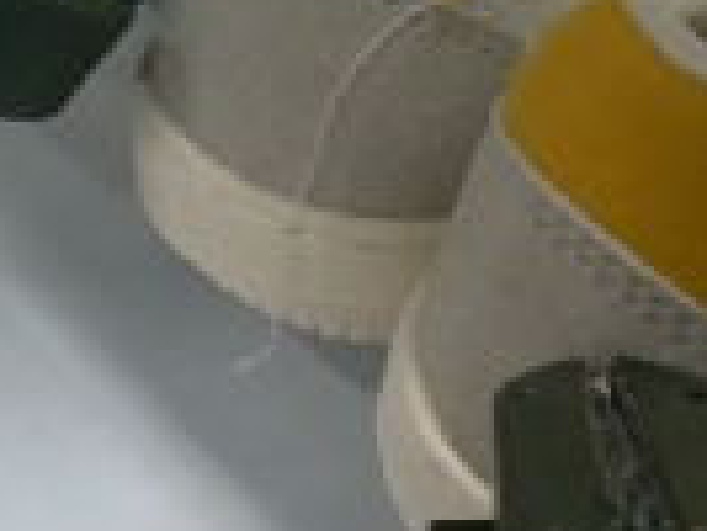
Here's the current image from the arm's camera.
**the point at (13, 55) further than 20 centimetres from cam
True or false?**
False.

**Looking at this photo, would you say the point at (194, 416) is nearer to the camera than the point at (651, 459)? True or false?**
False.

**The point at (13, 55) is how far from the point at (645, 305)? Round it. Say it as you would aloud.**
Eleven centimetres.

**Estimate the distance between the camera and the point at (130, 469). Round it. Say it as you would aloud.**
Seventeen centimetres.

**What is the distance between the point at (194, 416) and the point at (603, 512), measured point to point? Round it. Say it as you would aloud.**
Eleven centimetres.

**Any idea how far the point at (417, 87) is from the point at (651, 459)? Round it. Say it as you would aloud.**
Seven centimetres.

